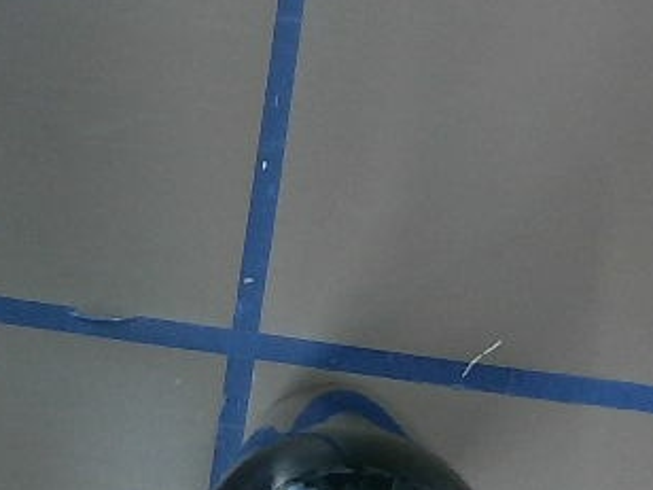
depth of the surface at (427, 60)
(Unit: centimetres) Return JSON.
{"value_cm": 36.9}
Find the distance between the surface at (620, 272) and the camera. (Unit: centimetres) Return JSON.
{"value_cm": 36.5}
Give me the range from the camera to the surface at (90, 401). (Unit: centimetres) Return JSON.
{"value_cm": 36.4}
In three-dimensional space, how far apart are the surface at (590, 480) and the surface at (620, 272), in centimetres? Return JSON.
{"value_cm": 7.7}
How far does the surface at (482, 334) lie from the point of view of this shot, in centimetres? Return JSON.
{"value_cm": 36.5}
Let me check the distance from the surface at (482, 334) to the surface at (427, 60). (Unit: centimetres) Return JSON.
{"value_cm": 10.3}
